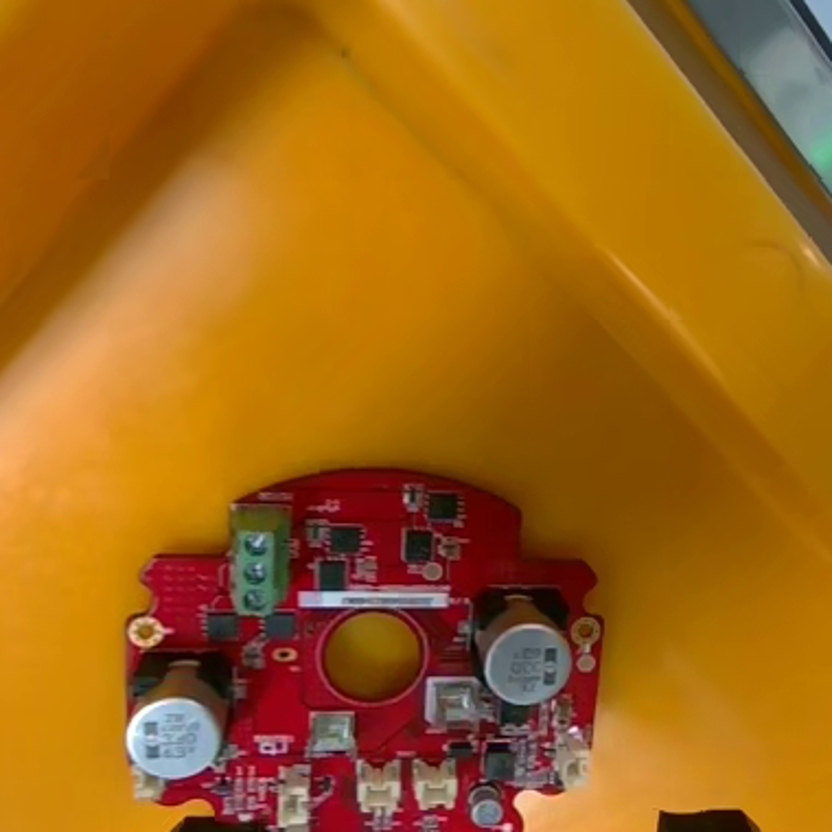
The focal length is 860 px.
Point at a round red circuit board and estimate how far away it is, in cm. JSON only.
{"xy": [364, 682], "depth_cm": 16.8}
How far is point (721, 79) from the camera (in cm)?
14.0
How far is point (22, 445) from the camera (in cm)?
14.9
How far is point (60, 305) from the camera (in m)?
0.142
